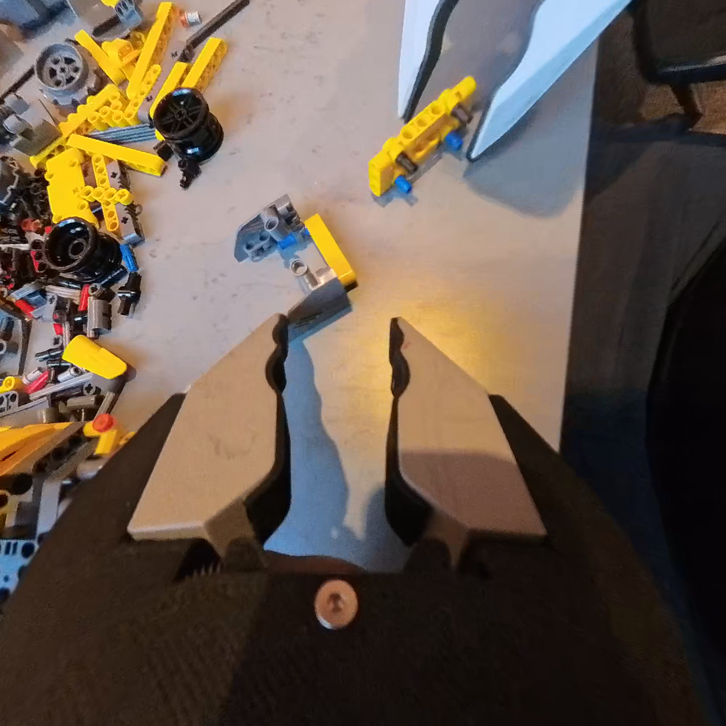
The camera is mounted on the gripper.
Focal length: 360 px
* **proximity winner pixel (47, 541) vs pixel (223, 45):** pixel (47, 541)
* **camera depth of pixel (220, 452) (inches):** 3.0
* **distance from pixel (223, 45) to pixel (220, 452) (inches):** 9.9
* **distance from camera to pixel (203, 11) (inches):** 8.6
